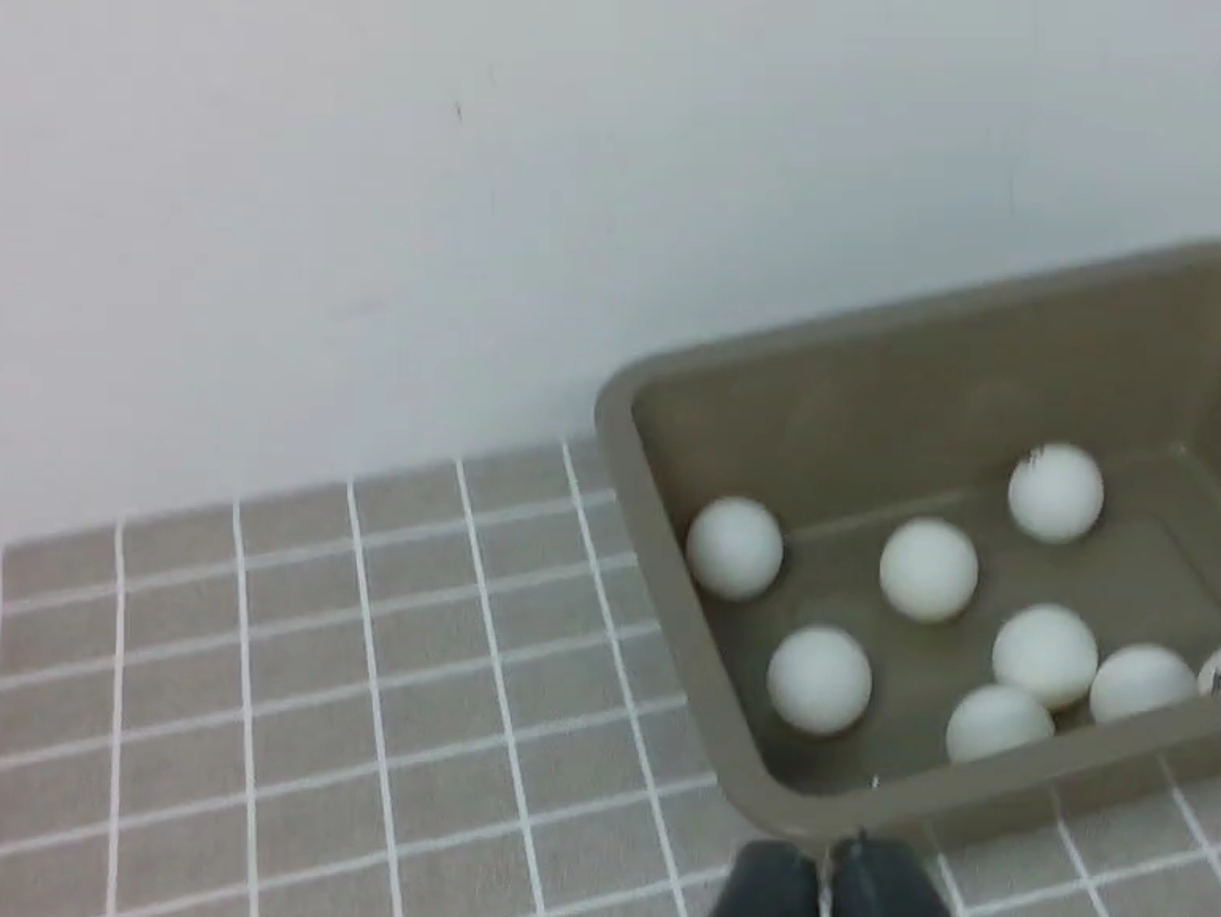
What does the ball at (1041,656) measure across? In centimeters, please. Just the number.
3.8
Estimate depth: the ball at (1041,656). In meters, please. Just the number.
0.531
